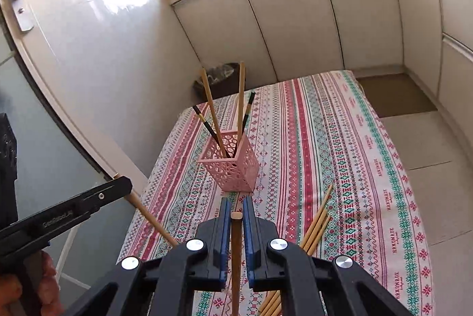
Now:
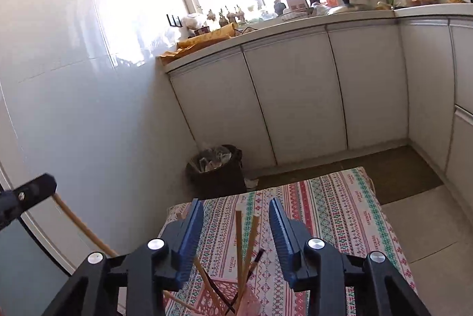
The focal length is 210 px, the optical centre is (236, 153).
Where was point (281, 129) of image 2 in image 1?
[280, 48]
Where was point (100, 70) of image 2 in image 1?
[112, 4]
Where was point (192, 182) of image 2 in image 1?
[199, 95]
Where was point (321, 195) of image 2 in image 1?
[311, 87]
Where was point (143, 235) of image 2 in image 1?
[156, 140]
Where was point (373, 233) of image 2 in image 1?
[357, 113]
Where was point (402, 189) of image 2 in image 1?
[396, 108]
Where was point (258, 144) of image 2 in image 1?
[259, 62]
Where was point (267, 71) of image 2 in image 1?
out of view
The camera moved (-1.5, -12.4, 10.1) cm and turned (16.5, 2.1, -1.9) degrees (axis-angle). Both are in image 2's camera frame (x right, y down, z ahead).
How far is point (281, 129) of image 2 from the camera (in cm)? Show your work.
Same point in image 1: (280, 48)
Lens distortion: too large to triangulate
Estimated depth ≈ 101.9 cm
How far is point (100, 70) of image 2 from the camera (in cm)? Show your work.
Same point in image 1: (112, 4)
Lens distortion: too large to triangulate
Estimated depth ≈ 56.4 cm
